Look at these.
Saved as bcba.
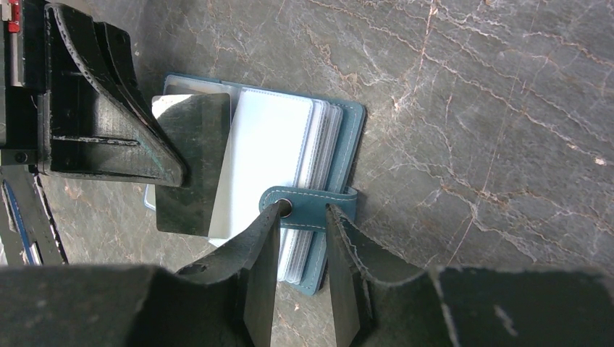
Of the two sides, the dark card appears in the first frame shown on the left.
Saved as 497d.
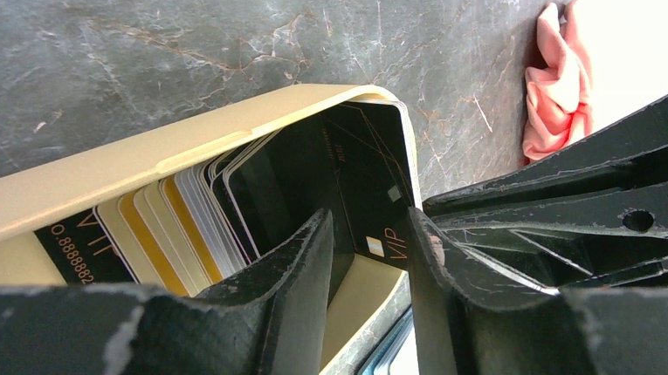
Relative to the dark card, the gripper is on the right.
